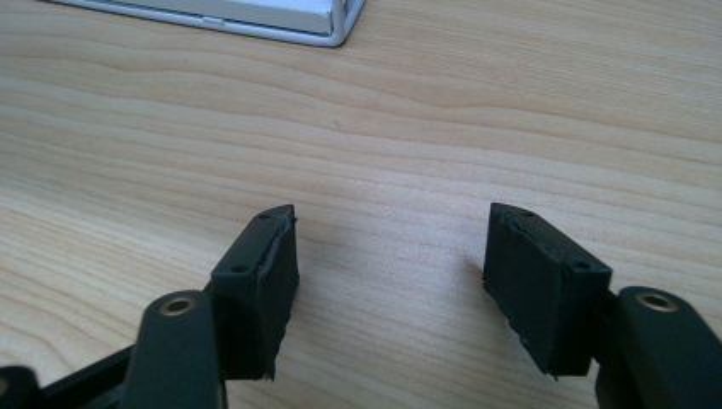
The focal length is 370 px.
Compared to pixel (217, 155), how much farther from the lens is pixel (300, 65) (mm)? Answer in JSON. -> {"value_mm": 26}
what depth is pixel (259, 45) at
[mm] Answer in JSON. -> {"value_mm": 167}
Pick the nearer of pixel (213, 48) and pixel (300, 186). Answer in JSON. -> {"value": "pixel (300, 186)"}
